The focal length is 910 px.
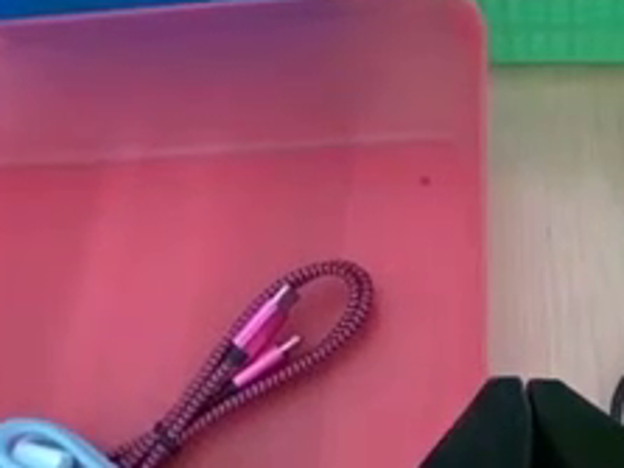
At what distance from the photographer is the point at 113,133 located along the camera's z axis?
0.339 m

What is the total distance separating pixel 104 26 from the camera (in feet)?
0.980

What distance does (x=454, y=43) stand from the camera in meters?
0.278

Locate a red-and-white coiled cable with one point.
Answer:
(169, 432)

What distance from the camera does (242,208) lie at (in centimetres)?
32.5

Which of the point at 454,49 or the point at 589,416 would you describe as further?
the point at 454,49

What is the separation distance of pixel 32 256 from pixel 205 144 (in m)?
0.073

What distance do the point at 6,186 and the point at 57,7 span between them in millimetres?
69

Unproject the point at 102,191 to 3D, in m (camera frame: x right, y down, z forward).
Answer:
(-0.075, -0.015, 0.343)

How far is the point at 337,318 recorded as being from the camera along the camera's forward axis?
0.972ft

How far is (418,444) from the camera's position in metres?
0.270

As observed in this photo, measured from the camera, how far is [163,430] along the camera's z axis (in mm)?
280

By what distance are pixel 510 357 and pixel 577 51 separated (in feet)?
0.357

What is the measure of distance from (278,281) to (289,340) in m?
0.019

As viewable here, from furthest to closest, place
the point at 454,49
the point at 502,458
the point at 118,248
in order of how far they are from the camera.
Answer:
the point at 118,248, the point at 454,49, the point at 502,458

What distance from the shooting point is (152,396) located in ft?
0.981

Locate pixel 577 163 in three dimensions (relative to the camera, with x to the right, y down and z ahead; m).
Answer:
(0.090, -0.024, 0.301)

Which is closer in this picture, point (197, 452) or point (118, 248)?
point (197, 452)
